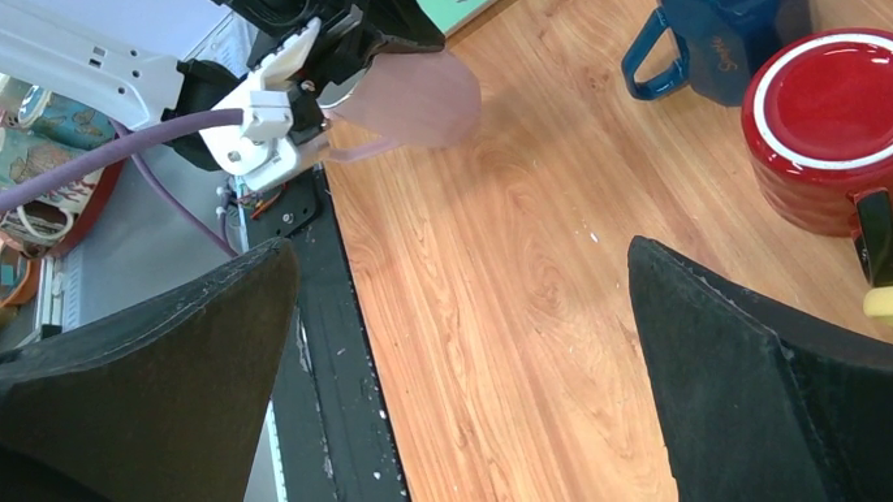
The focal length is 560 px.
> If you packed items into a bag while scanning the picture left to right, would the handle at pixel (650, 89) go in after the red mug?
no
> If the arm must grab whichever item is horizontally nearer the right edge of the image, which does it take, the handle or the red mug?
the red mug
